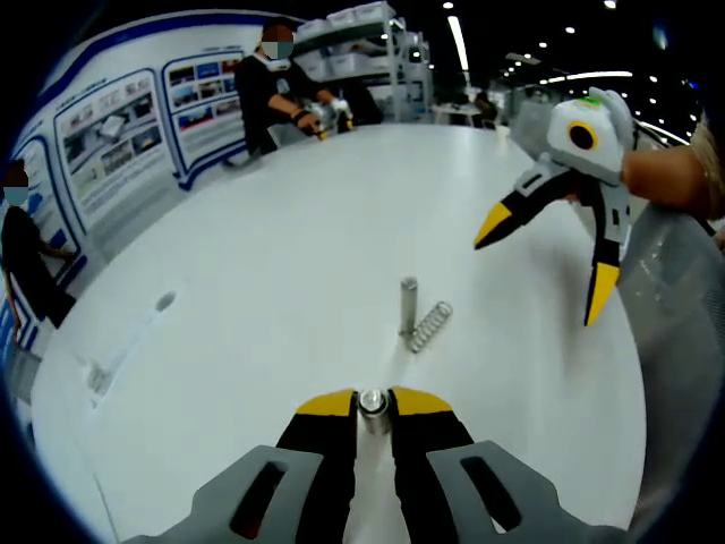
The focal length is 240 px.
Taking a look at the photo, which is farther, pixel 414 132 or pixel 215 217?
pixel 414 132

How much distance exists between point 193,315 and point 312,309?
0.522 feet

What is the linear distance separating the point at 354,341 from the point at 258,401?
9.5 cm

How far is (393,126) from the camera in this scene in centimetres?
124.1

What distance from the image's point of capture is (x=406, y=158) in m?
0.61

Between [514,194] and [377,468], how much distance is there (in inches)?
9.64

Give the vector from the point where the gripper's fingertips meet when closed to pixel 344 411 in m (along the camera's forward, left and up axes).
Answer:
(-0.030, 0.012, 0.005)

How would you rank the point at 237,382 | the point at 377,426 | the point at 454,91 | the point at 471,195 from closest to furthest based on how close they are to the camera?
1. the point at 377,426
2. the point at 237,382
3. the point at 471,195
4. the point at 454,91

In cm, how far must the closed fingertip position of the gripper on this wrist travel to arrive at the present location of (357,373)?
6.2

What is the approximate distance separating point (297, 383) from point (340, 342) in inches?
1.98

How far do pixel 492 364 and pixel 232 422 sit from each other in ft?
0.69

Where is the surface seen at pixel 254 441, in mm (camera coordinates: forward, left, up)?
(133, 83, -121)

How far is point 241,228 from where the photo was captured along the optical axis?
38.8cm

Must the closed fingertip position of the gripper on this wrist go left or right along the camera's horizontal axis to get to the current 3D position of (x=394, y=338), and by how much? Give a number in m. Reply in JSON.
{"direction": "right", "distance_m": 0.020}

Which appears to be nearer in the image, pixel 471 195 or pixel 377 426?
pixel 377 426

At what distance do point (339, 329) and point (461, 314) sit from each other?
0.11m

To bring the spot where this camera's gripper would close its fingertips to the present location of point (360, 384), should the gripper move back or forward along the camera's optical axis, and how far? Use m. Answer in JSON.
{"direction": "forward", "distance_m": 0.051}

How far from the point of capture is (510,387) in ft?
0.48

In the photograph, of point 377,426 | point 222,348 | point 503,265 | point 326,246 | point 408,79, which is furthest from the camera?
point 408,79

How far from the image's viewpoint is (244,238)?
0.36 metres

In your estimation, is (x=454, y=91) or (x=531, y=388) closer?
(x=531, y=388)

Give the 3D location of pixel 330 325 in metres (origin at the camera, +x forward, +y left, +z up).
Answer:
(0.211, 0.033, -0.043)

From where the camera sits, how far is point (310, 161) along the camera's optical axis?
0.70 m

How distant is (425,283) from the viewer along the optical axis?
0.24m

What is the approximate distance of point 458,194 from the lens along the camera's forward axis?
0.40 metres

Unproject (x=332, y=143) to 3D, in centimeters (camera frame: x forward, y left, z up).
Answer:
(93.8, 15.0, 59.2)

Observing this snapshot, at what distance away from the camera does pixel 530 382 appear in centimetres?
14.3
